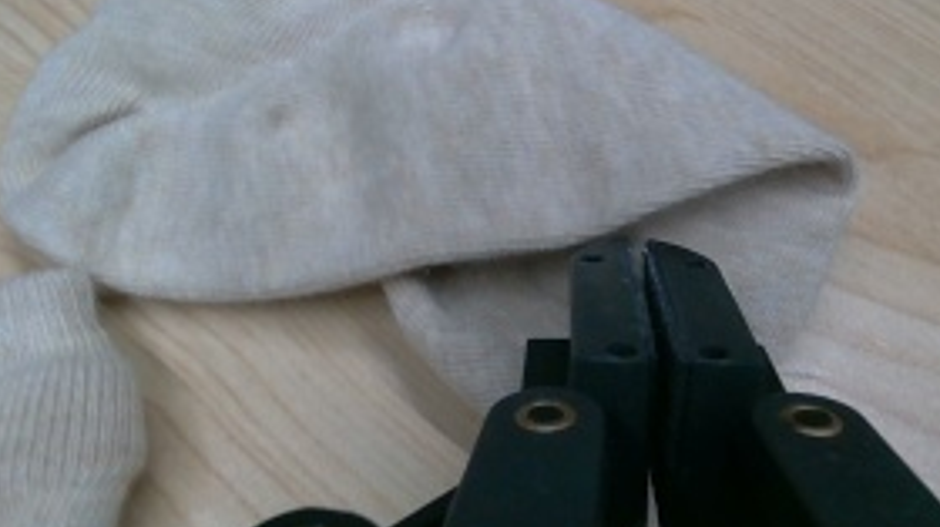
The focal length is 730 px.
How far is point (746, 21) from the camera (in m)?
0.147
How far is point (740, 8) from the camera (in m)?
0.148
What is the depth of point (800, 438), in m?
0.067
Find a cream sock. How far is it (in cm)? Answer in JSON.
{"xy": [337, 109], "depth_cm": 10.8}
